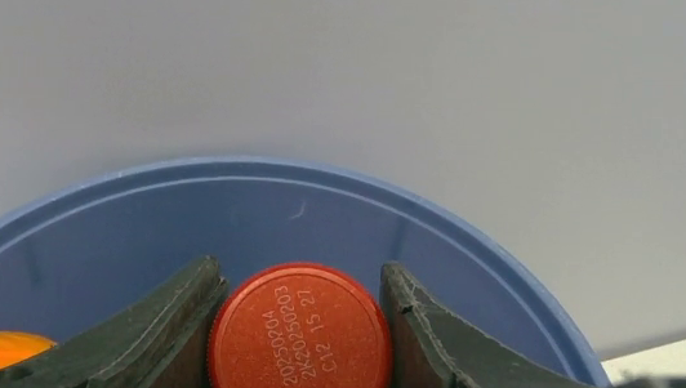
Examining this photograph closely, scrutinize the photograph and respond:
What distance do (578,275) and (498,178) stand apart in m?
0.155

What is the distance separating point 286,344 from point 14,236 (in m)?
0.143

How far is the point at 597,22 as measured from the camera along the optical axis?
0.961ft

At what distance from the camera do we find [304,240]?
25.1cm

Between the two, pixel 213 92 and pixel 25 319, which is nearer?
pixel 25 319

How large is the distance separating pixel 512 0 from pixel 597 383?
17.4 centimetres

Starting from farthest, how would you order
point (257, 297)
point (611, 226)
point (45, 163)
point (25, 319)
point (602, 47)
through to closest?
point (611, 226) → point (602, 47) → point (45, 163) → point (25, 319) → point (257, 297)

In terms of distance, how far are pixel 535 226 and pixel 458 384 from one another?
1.107 ft

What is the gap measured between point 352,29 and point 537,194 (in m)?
0.182

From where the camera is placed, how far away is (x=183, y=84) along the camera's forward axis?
235 millimetres

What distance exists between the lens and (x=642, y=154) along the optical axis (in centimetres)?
37.6

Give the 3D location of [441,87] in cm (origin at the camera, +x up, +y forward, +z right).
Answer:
(5.3, 28.3, 4.9)

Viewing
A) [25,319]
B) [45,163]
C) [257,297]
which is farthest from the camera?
[45,163]

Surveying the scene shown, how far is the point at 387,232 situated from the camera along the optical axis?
241 mm

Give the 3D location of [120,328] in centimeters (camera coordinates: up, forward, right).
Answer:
(-2.3, 9.3, -3.8)

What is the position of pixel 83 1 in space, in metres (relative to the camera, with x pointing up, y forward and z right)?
(0.071, 0.202, -0.096)

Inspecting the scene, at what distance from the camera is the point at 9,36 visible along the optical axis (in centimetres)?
20.0

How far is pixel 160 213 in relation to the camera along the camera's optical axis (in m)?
0.233

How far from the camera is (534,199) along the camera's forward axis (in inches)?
14.40

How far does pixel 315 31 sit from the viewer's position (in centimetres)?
24.2

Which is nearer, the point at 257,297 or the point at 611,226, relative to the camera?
the point at 257,297

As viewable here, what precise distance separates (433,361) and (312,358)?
0.033 metres

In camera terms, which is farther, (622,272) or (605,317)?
(605,317)
